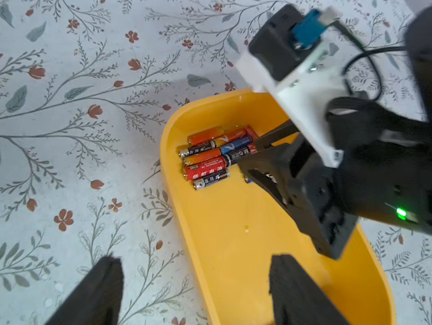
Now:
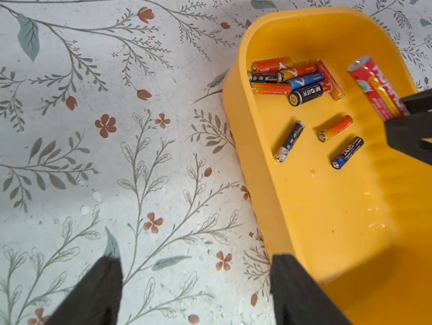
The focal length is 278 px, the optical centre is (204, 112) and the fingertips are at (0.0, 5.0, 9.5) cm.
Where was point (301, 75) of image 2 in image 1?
[232, 140]
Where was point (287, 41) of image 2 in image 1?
[216, 117]
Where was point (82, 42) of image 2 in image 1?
[38, 147]
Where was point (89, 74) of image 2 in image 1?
[46, 175]
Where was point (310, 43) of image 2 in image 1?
[238, 114]
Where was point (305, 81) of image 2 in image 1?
[235, 145]
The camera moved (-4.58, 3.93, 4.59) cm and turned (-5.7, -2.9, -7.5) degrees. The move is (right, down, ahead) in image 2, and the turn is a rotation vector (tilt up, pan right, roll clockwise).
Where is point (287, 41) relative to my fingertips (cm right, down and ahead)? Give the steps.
Same point in image 1: (216, 117)
Lens distortion: small
With the camera's turn undone = (216, 117) rotated by (5.7, 2.9, 7.5) degrees = (231, 92)
Disparity in x = 231 - 287 = -56 px
Pixels from centre = 231 - 204 = 27 px
Depth = (focal length · move right - pixels from centre · move ahead) / disparity = (278 · (-4.58) - 27 · 4.59) / (-56) = (-1273.24 - 123.93) / (-56) = -1397.17 / (-56) = 24.9 cm
Right of the camera ≈ 7.5 cm
Down from the camera ≈ -6.0 cm
Offset = (right, down, depth) - fingertips = (7.5, -6.0, 24.9) - (0.0, 5.0, 9.5) = (7.5, -11.0, 15.4) cm
If I closed now, would that point be between the fingertips? no
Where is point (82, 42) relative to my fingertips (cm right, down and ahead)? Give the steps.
Same point in image 1: (38, 147)
Lens distortion: small, but non-square pixels can throw off triangulation
Depth by eye ≈ 23.2 cm
Right of the camera ≈ -10.2 cm
Down from the camera ≈ -5.5 cm
Offset = (right, down, depth) - fingertips = (-10.2, -5.5, 23.2) - (0.0, 5.0, 9.5) = (-10.2, -10.5, 13.7) cm
If I closed now, would that point be between the fingertips? no
